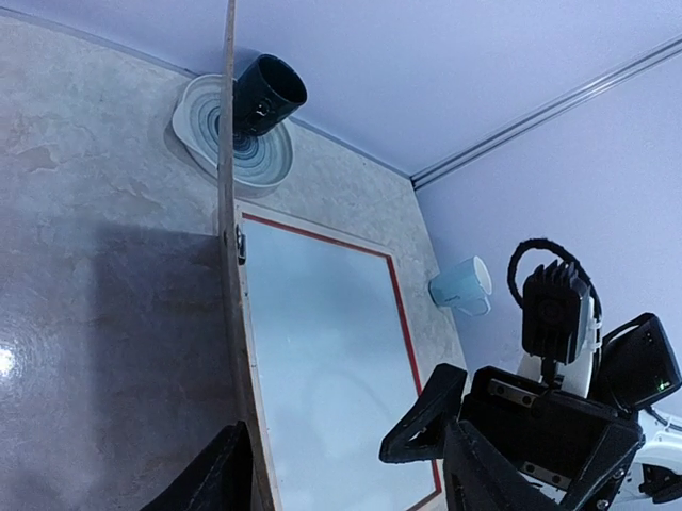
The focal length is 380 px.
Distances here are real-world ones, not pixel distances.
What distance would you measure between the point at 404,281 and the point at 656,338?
504 mm

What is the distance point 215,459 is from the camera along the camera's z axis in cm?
7.3

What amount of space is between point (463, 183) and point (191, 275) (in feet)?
2.443

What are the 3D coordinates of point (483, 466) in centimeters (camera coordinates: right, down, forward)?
(3.0, 4.4, 6.7)

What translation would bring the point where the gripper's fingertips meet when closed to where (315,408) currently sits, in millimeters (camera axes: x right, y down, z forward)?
(-31, 125, 317)

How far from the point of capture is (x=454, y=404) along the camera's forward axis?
0.712ft

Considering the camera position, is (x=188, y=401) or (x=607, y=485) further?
(x=188, y=401)

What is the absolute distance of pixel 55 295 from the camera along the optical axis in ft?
0.808

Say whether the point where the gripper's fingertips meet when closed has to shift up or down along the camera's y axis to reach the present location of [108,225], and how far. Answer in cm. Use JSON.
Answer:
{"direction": "up", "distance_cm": 8.0}

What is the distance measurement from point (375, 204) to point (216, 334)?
448mm

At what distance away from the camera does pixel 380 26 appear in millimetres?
487

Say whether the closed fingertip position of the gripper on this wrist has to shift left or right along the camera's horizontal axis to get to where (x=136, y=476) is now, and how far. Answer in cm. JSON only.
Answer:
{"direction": "left", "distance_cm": 16.8}

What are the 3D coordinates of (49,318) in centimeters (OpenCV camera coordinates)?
(-23.4, 5.0, 23.6)

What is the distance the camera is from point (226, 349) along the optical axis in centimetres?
35.9

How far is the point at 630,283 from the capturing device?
0.628 m

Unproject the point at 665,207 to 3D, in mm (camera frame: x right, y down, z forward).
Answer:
(684, -104, 585)

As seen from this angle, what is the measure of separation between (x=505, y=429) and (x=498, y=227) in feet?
2.318

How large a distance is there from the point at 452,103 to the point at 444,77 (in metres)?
0.091

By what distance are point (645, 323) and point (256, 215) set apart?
1.360ft

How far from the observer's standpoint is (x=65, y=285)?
256 millimetres

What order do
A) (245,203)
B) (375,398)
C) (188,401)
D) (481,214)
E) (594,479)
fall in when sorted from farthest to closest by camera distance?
(481,214) → (375,398) → (245,203) → (188,401) → (594,479)

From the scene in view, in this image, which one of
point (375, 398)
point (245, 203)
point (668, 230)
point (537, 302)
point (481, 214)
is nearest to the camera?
point (537, 302)

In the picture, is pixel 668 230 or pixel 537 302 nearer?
pixel 537 302

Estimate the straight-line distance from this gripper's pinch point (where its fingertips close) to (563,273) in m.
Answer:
0.149

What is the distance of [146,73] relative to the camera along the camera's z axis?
39.9cm

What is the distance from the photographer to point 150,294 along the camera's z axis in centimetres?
31.8

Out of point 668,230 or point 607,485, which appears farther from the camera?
point 668,230
